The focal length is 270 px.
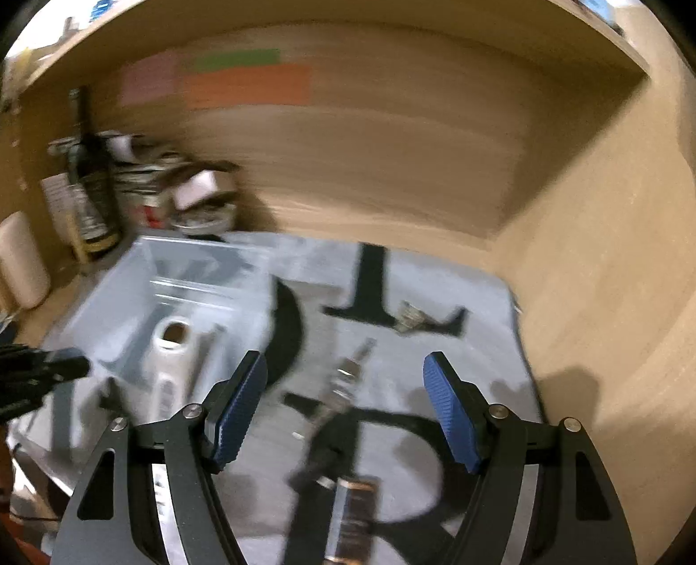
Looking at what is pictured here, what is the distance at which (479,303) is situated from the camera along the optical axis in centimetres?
32.3

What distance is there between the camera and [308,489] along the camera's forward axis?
0.512ft

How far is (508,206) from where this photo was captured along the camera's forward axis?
0.361m

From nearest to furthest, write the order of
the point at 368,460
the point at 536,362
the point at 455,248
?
1. the point at 368,460
2. the point at 536,362
3. the point at 455,248

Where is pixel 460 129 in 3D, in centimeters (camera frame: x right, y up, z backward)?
(15.7, 21.3, -31.5)

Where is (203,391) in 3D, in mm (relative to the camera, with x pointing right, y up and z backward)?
(-126, -95, -201)

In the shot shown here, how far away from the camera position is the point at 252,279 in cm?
28.7

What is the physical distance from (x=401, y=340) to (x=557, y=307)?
0.581 ft

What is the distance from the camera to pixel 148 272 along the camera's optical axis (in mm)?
263

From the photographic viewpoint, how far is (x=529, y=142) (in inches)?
11.40

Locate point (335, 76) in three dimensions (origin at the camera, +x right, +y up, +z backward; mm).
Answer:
(-16, 278, -292)

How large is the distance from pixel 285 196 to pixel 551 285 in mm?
390

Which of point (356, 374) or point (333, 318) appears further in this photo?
point (333, 318)

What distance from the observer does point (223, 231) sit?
0.373 metres

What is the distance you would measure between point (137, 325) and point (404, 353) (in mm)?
297

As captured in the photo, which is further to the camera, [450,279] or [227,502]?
[450,279]

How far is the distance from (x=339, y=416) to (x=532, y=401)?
19.9 centimetres

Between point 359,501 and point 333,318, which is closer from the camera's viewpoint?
point 359,501

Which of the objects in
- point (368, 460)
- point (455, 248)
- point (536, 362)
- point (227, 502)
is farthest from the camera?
point (455, 248)

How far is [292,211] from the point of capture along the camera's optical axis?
42.6 cm

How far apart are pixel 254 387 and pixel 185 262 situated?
227 millimetres

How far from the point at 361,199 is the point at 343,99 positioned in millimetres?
154

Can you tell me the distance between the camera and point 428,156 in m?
0.348
